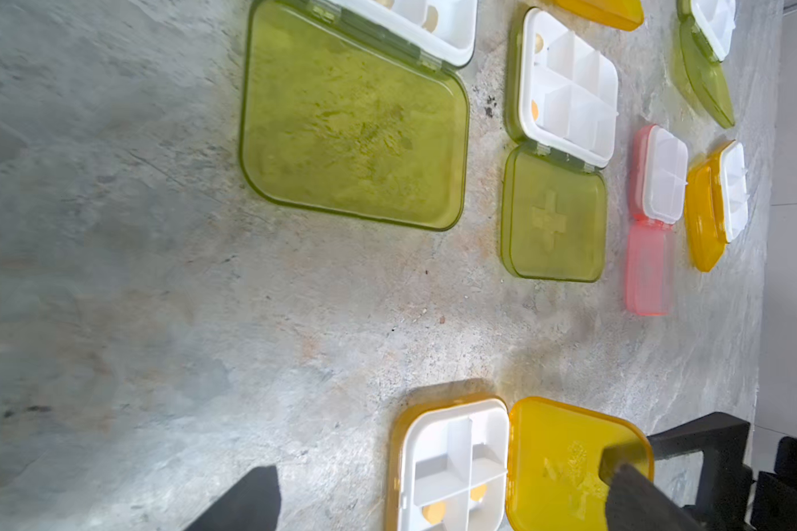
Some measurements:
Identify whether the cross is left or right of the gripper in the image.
right
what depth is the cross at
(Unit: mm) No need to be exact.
226 millimetres
